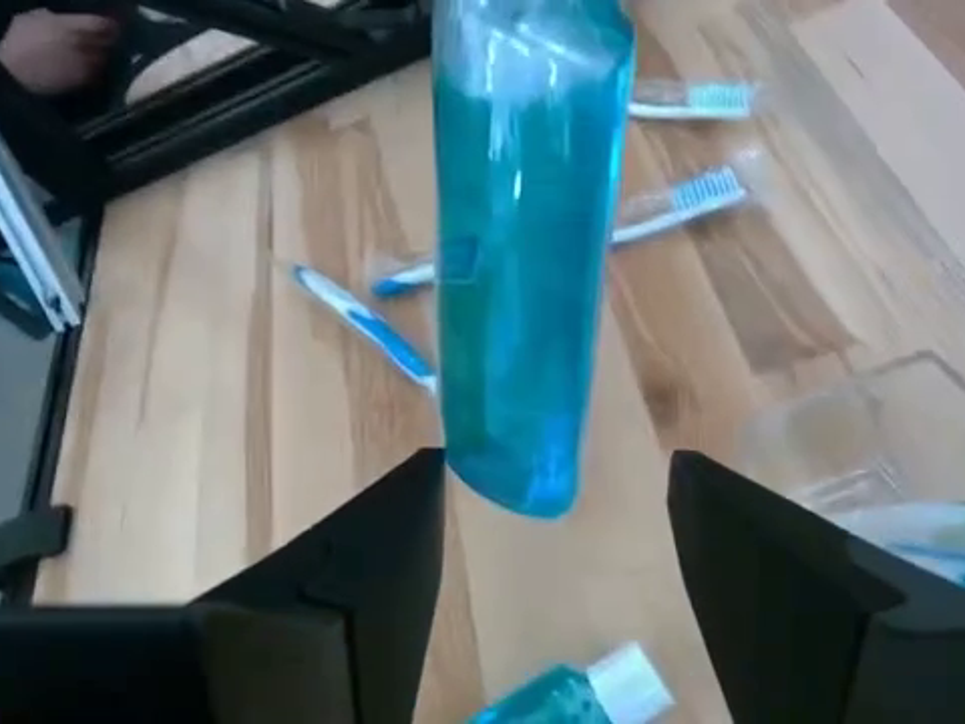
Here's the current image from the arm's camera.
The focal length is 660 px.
How far in front of the tool tip does the blue-white toothbrush at (360, 318) sit along the approach axis, ignoring sideways offset? Use centimetres. Number only.
Answer: 21.7
Should the hand be moved left or right to match up with the white cap?
Answer: right
Ignoring left-right and up-down, how far ahead of the fingers along the gripper's pointing direction is the white cap? Use centimetres. Number only.
Answer: 6.0
How much up-down offset separates the white cap from the TCP's approach line in the tool frame? Use centimetres. Number only. Positive means down.
Answer: +11.4
On which side, left or right, of the fingers is the blue-white toothbrush at (360, 318)?
Answer: left
For alignment with the mouthwash bottle at (533, 57), what lateral step should the arm take? Use centimetres. Number only. Use signs: + is right.
Answer: -0.6
image from the wrist: is it up or down to get on the mouthwash bottle at (533, 57)
Answer: up
